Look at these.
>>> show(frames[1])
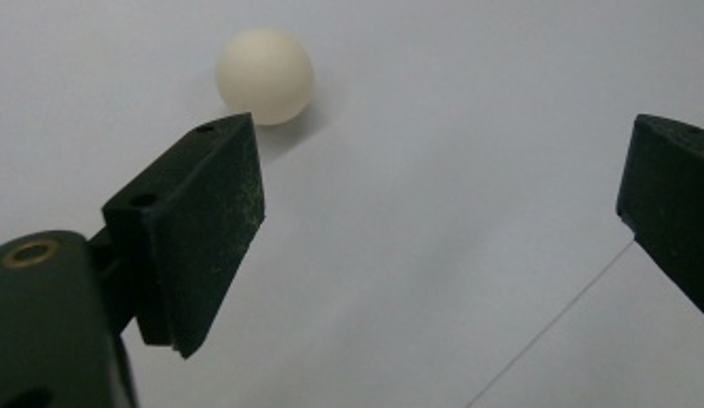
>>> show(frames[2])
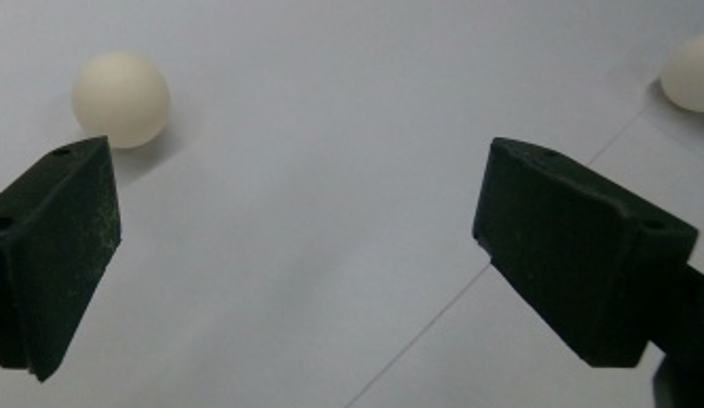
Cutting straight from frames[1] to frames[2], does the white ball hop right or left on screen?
left
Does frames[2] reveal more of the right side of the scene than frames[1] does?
yes
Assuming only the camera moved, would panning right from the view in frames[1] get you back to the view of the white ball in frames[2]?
yes
